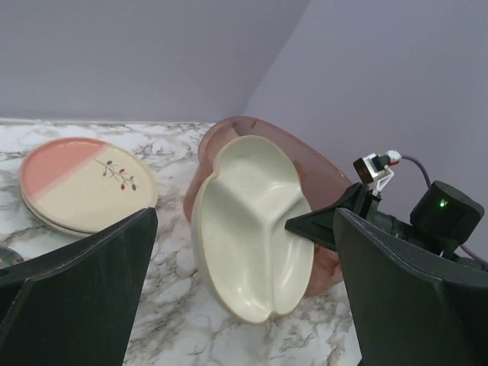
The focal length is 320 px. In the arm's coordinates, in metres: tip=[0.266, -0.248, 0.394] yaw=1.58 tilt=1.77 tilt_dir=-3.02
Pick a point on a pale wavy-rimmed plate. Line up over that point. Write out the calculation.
Pale wavy-rimmed plate: at (254, 265)
Where the gripper would land: below the picture
Offset right in the picture ~ 0.091 m
Offset up in the picture ~ 0.108 m
Picture right, in the arm's axes = (cos(yaw), sin(yaw)) = (cos(1.58), sin(1.58)) = (-0.009, 1.000)
Picture up, in the arm's axes = (-sin(yaw), cos(yaw)) = (-1.000, -0.009)
Move = offset right * picture right + offset up * picture up = 0.091 * (-0.009, 1.000) + 0.108 * (-1.000, -0.009) = (-0.109, 0.090) m
New position = tip + move = (0.266, -0.248) + (-0.109, 0.090) = (0.157, -0.158) m
Length of the move = sqrt((-0.109)**2 + 0.090**2) = 0.141 m
Lined up to begin with (within 0.02 m)? 0.141 >= 0.02, so no
